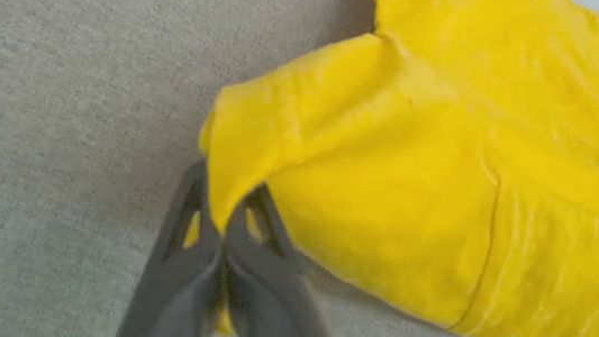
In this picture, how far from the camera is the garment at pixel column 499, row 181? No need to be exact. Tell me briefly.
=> The garment at pixel column 499, row 181 is at a depth of 24 centimetres.
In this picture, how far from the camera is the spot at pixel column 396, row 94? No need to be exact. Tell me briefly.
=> The spot at pixel column 396, row 94 is at a depth of 20 centimetres.
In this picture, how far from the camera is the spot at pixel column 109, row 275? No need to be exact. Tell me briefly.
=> The spot at pixel column 109, row 275 is at a depth of 17 centimetres.
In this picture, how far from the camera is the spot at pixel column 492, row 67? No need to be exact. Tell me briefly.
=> The spot at pixel column 492, row 67 is at a depth of 33 centimetres.
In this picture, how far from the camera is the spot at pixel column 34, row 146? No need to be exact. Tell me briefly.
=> The spot at pixel column 34, row 146 is at a depth of 16 centimetres.
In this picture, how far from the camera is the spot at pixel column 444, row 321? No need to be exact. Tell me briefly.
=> The spot at pixel column 444, row 321 is at a depth of 24 centimetres.
